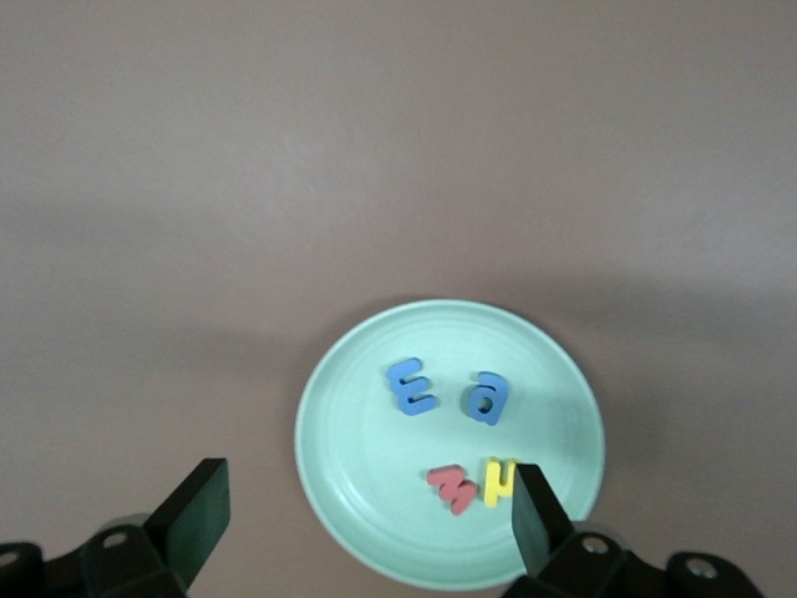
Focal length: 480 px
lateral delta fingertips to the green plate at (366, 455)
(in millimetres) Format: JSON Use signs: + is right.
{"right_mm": -16}
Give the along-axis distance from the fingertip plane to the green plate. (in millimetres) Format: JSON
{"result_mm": 177}
